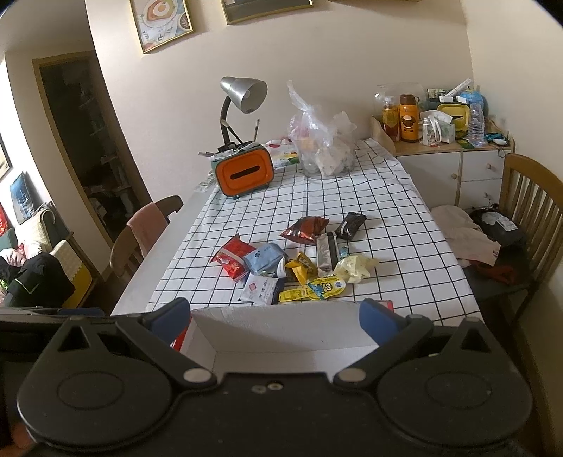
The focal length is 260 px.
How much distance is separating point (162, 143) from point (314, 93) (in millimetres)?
800

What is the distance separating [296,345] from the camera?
36.2 cm

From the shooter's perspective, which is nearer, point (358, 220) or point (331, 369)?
point (331, 369)

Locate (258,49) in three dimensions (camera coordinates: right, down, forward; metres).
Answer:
(-0.074, -0.824, 0.918)

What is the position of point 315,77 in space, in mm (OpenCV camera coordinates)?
(172, -702, 975)

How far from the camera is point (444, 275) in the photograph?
0.41 meters

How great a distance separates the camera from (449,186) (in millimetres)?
866

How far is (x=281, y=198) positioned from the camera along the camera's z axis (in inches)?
31.23

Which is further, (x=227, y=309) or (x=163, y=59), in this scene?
(x=163, y=59)

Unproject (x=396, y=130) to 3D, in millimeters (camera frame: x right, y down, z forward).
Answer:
(477, -426, 893)

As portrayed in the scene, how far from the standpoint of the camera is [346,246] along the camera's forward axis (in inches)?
21.48

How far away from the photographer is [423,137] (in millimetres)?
822

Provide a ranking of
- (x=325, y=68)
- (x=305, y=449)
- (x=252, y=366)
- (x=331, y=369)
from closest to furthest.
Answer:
(x=305, y=449) < (x=331, y=369) < (x=252, y=366) < (x=325, y=68)

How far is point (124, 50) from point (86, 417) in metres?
1.51

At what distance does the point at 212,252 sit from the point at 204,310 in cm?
31.6

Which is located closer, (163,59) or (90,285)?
(163,59)

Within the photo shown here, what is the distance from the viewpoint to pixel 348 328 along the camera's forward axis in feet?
1.06

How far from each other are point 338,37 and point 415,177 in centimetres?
67.9

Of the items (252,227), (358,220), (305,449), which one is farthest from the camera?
(252,227)

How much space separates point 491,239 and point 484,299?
0.872 feet

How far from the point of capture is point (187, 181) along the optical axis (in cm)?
133.0

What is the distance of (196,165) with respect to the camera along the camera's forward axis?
1.27 metres

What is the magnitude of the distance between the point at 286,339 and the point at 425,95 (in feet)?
3.94
